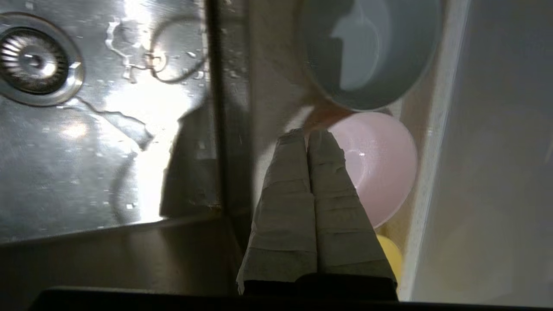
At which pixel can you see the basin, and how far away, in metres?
(87,172), 0.430 metres

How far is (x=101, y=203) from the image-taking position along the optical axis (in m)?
0.447

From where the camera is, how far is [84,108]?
16.12 inches

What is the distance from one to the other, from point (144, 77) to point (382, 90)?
0.342m

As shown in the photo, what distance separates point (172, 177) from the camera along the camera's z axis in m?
0.466

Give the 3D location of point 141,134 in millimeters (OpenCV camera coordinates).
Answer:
(-215, -34, 438)

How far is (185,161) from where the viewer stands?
0.466m

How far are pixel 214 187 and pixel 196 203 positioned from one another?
1.61 inches

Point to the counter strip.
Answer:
(272, 87)

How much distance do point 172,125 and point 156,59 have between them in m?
0.101

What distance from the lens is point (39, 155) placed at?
0.408m

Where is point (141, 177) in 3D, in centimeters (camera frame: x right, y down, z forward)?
(-22.3, 3.4, 45.3)

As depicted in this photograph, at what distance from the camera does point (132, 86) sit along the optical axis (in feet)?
1.369

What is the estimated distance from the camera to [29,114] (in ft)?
1.293

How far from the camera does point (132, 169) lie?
1.466 feet

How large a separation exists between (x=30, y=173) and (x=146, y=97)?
202 mm

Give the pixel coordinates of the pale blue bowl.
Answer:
(367,52)
